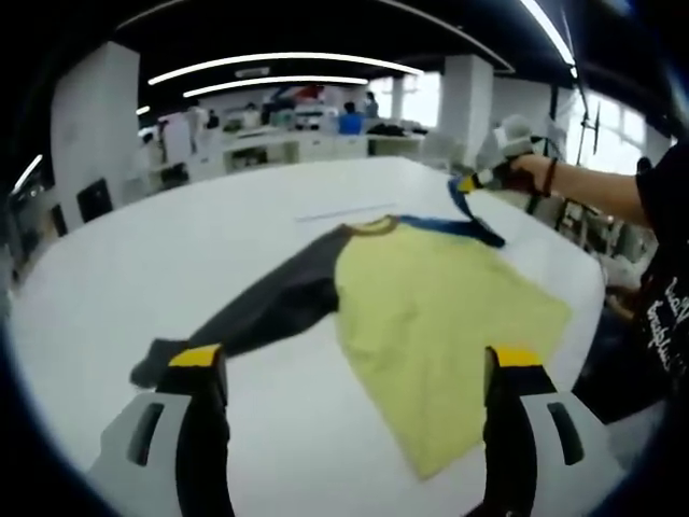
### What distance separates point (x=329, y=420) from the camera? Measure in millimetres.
around 172 millimetres

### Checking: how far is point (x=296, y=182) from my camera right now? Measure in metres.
around 0.745 metres

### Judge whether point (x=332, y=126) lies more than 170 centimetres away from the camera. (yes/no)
yes

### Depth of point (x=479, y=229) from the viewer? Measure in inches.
around 18.3 inches

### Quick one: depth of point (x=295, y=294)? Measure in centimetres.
around 29.8 centimetres

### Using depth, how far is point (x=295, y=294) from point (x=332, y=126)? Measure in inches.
around 111.6 inches

